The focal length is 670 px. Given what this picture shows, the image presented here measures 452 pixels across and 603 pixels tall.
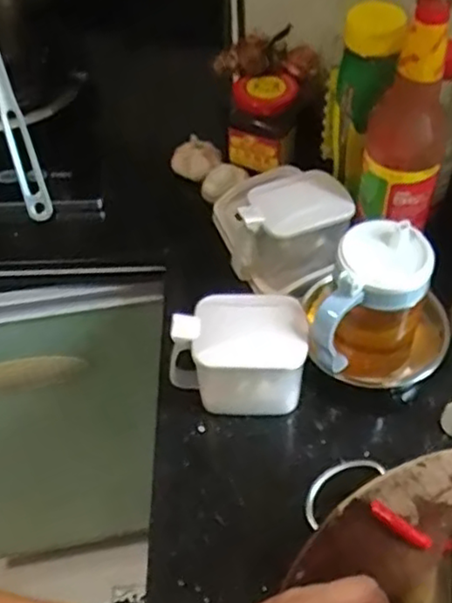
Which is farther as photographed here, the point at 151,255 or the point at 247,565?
the point at 151,255

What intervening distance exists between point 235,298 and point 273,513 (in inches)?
6.95

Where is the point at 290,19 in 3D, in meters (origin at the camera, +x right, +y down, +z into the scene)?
(0.069, -0.301, 0.718)

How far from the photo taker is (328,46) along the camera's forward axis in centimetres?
72.3

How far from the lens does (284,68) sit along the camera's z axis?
2.417 ft

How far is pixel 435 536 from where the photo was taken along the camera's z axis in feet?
1.52

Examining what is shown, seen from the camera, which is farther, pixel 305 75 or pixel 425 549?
pixel 305 75

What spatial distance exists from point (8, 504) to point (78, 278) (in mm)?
565

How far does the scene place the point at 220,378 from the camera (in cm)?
56.7

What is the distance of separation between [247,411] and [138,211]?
314 mm

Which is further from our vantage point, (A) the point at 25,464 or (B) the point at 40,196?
(A) the point at 25,464

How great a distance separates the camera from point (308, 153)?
2.606 ft

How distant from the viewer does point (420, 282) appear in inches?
20.61

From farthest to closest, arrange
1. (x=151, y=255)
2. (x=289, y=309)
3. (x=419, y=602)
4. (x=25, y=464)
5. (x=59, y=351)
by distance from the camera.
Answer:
(x=25, y=464) > (x=59, y=351) > (x=151, y=255) > (x=289, y=309) > (x=419, y=602)

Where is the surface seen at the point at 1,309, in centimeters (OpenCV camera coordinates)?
(-25.1, 0.9, 76.6)

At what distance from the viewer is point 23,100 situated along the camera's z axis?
2.848 ft

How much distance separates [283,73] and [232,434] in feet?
1.31

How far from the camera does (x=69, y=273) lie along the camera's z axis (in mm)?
740

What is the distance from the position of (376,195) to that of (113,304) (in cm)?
33.0

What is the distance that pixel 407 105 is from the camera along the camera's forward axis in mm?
562

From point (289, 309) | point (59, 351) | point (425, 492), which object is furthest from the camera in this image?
point (59, 351)

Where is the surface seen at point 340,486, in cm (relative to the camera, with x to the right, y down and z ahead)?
(9.0, 14.5, 52.0)

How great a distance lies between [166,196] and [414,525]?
475 millimetres
